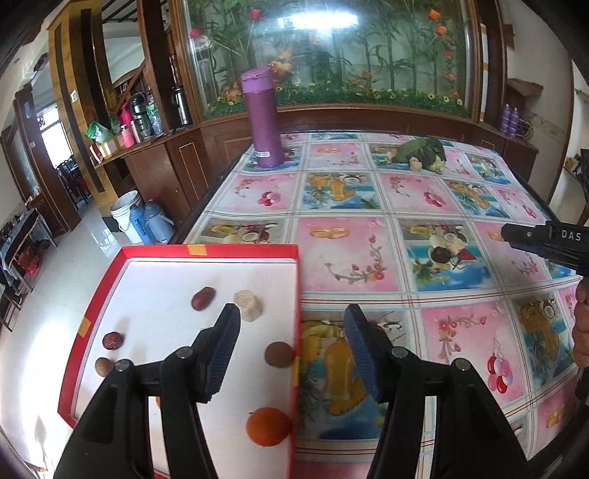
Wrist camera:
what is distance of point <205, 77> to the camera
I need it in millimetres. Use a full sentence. In this image, the depth of point <205, 77> is roughly 1030 millimetres.
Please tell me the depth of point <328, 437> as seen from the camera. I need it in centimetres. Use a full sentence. The camera is separated from point <328, 437> by 13.3 centimetres.
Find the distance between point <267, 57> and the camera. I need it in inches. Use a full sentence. Seen from the camera, point <267, 57> lies at a depth of 36.6 inches.
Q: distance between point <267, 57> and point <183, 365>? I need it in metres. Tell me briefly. Straight-line distance, point <267, 57> to point <183, 365>: 1.410 metres.
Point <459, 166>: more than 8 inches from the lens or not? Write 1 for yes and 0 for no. 1
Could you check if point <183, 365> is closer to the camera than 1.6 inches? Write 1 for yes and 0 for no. 0
